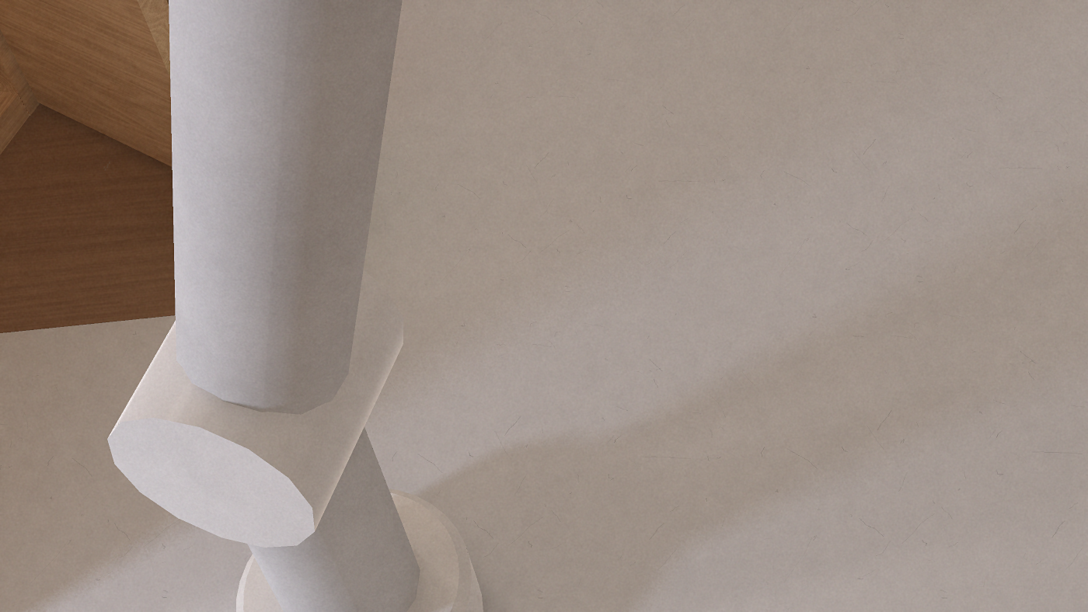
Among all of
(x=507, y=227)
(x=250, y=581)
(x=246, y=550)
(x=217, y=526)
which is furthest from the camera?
(x=507, y=227)

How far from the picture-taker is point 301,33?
1.208 feet

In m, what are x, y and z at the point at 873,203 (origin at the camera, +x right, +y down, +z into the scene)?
(0.151, -0.047, 0.774)

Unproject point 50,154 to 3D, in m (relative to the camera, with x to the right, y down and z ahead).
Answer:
(-0.254, -0.078, 0.873)

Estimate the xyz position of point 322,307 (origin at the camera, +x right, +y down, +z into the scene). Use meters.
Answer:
(-0.061, 0.000, 0.469)

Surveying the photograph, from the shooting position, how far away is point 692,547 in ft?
2.213

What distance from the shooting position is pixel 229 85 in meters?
0.385

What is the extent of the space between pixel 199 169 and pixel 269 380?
0.301 ft

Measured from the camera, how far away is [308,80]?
0.382 meters

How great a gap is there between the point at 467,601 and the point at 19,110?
1.341ft

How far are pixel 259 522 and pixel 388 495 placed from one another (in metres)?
0.073

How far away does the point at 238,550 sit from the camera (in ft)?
2.311

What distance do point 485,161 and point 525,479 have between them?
7.39 inches

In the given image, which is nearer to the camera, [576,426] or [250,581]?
[250,581]

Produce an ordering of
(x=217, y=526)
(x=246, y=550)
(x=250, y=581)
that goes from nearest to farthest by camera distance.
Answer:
(x=217, y=526) < (x=250, y=581) < (x=246, y=550)

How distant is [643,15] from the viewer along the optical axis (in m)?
0.876

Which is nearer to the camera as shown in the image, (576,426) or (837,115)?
(576,426)

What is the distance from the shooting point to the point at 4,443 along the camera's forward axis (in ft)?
2.485

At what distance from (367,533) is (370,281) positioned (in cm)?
9.7

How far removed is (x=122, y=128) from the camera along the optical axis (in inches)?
33.57

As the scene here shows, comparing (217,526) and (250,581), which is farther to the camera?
(250,581)

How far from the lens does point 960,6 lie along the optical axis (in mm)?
847

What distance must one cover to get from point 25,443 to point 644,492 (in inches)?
11.02
